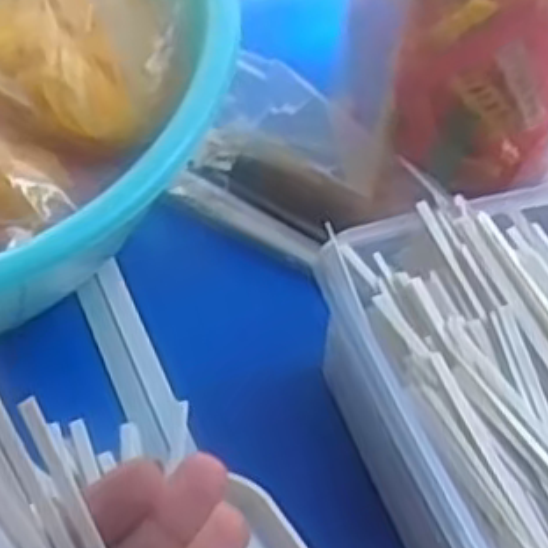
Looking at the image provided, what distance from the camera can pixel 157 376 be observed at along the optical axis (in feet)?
1.516

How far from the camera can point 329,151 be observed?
0.533m

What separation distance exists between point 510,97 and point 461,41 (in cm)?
4.5

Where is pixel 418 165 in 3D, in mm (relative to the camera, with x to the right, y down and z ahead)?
(67, -49, 505)

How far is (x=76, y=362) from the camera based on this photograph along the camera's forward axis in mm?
466

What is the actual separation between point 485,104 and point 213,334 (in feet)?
0.518

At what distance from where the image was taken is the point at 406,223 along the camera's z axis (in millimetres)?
433

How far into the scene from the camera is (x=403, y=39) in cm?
47.0

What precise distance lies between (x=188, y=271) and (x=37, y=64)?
121 mm

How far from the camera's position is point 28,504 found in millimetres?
290

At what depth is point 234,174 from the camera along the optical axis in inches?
21.06

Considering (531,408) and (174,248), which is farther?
(174,248)

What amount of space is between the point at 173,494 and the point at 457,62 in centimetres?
25.0

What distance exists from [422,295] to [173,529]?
0.161m

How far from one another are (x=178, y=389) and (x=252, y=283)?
0.067 metres

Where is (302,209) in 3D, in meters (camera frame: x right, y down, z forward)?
(0.014, -0.029, 0.512)

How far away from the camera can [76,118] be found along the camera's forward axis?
43.2 centimetres

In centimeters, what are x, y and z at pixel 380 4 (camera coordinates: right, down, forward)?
(4.7, -11.7, 48.8)

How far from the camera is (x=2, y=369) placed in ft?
1.508
